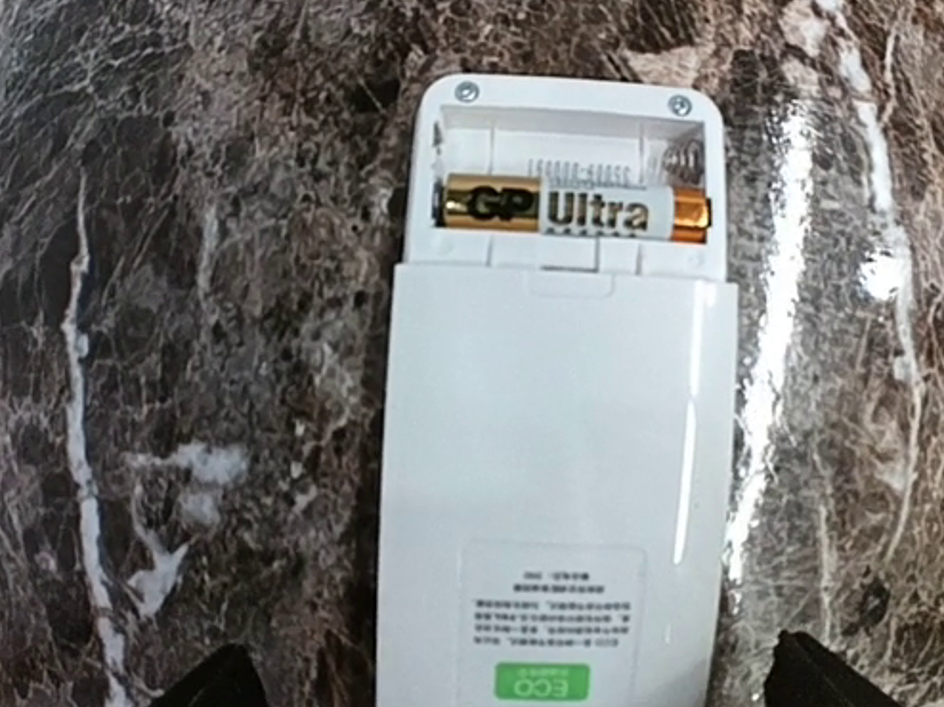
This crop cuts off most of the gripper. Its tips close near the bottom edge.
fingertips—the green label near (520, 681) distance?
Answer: 0.001 m
